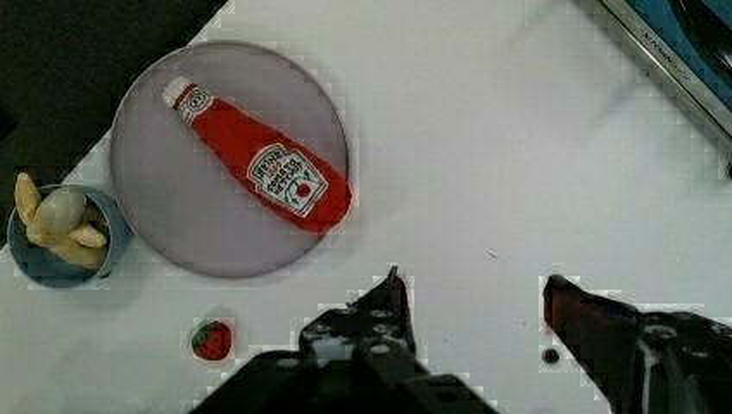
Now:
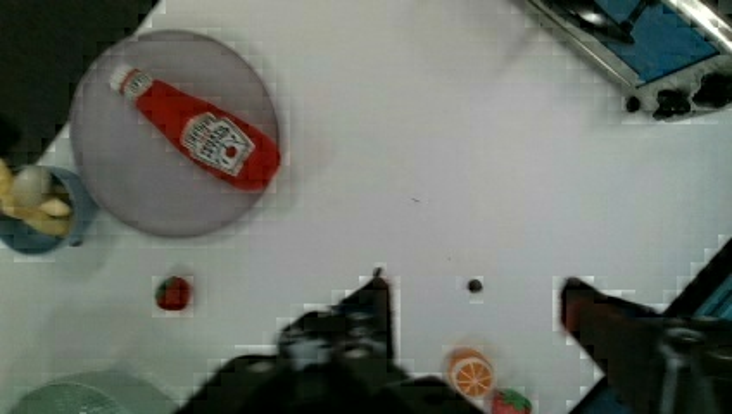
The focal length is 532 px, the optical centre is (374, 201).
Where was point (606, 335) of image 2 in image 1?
on the gripper
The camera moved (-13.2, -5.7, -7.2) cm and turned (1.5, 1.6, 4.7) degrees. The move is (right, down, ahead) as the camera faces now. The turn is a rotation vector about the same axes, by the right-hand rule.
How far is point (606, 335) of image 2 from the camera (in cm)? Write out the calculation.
In image 1: it moves with the camera, so can't triangulate
Estimated depth ~ 13.9 cm
